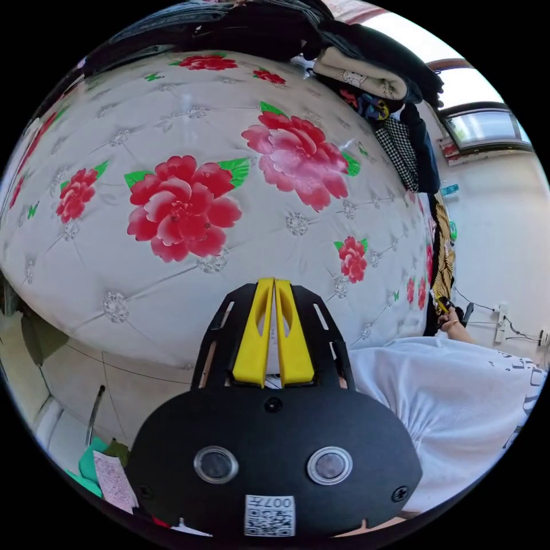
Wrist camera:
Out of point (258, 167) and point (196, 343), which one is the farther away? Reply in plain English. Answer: Probably point (258, 167).
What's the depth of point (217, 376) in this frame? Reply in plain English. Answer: 5.8 centimetres.
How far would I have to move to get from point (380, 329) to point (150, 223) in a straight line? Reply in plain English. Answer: It's about 45.1 centimetres.
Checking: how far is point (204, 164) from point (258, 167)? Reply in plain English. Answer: I'd say 7.3 centimetres.
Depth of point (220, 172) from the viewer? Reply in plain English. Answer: 16.9 centimetres, roughly.
